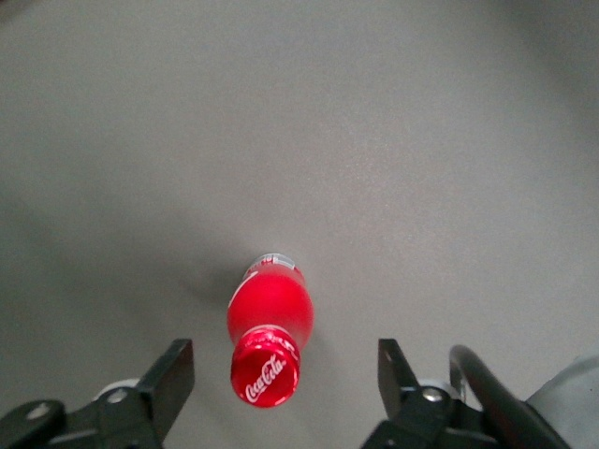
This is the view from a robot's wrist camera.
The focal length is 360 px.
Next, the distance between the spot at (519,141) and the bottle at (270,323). 0.307 metres
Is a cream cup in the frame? no
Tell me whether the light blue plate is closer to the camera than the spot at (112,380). no light blue plate in view
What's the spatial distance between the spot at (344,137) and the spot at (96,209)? 0.220 metres
